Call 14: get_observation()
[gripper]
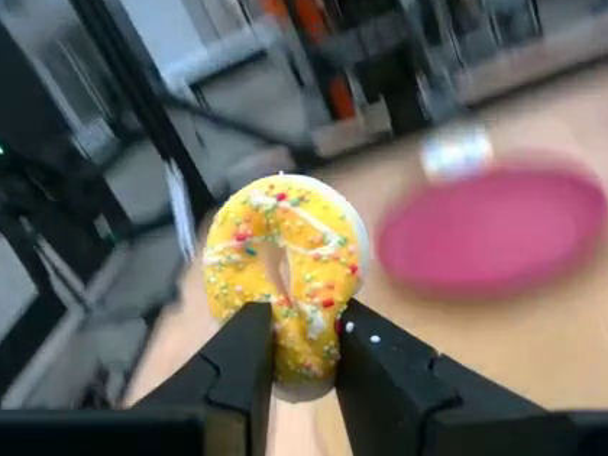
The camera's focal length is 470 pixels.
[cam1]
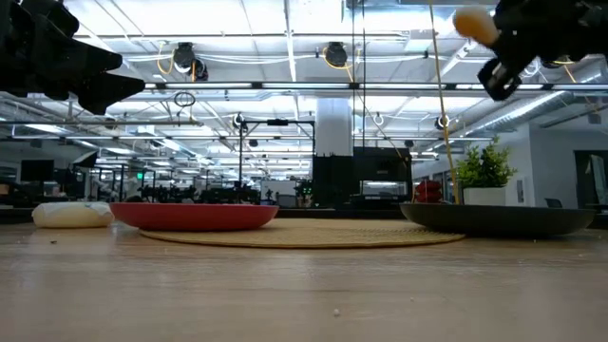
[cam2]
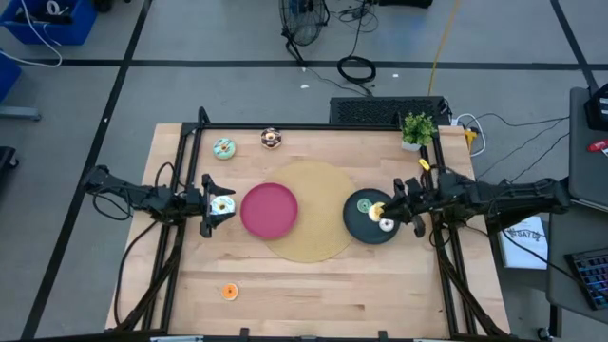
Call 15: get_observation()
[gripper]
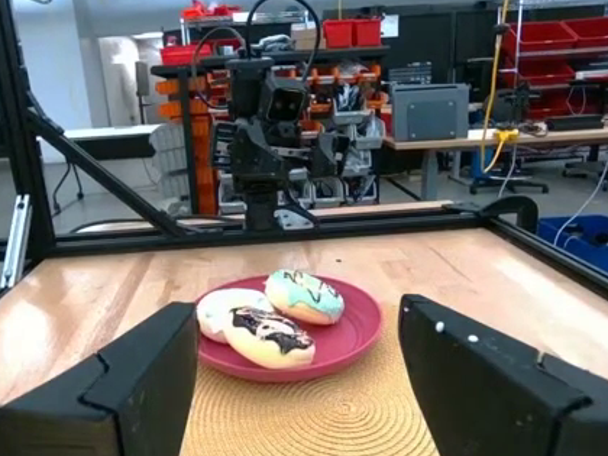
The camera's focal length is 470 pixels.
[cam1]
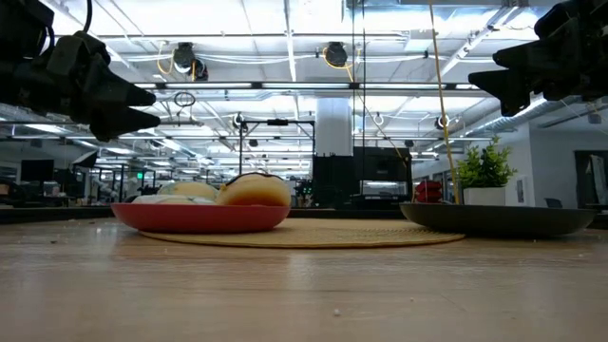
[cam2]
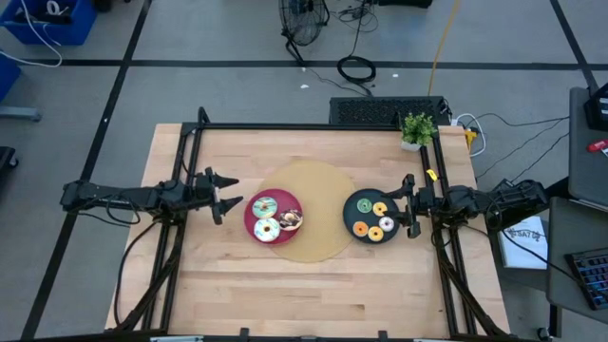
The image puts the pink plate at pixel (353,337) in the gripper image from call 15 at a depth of 0.445 metres.
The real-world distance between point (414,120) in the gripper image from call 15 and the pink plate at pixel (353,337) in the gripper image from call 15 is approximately 1.790 metres.
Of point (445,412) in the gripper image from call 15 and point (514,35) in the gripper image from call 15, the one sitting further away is point (514,35) in the gripper image from call 15.
